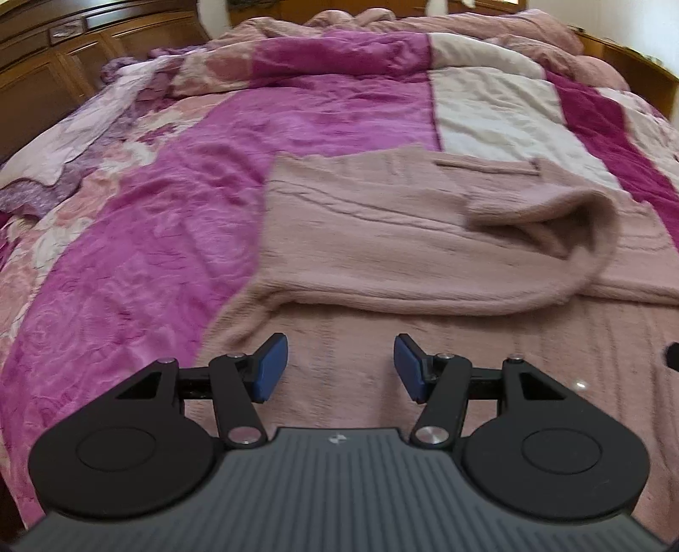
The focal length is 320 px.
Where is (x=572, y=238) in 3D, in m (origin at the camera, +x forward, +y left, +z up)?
(0.189, -0.172, 0.022)

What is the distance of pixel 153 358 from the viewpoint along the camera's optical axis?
171 millimetres

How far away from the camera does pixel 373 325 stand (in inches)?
7.21

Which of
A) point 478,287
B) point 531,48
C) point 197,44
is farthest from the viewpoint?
point 197,44

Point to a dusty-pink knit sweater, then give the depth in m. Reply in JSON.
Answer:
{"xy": [382, 255], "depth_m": 0.204}

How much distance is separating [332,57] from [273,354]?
61.5cm

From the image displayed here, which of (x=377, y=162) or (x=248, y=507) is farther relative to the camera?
(x=377, y=162)

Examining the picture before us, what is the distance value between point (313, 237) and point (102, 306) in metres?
0.185

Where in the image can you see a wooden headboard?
[51, 64]

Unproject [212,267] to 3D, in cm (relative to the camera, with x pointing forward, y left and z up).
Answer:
(22.6, 9.6, 0.1)

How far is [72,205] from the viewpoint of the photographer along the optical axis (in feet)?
1.001

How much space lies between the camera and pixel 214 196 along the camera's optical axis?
294 millimetres

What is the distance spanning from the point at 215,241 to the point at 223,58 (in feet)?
1.866

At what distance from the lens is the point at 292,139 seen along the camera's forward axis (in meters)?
0.367

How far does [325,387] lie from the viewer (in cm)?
15.8

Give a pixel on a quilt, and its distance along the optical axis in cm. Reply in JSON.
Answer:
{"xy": [149, 212], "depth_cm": 29.2}

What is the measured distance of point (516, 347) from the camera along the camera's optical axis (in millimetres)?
165

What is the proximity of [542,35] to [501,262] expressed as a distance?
3.538ft

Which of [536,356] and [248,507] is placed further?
[536,356]

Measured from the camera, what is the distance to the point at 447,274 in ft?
0.630
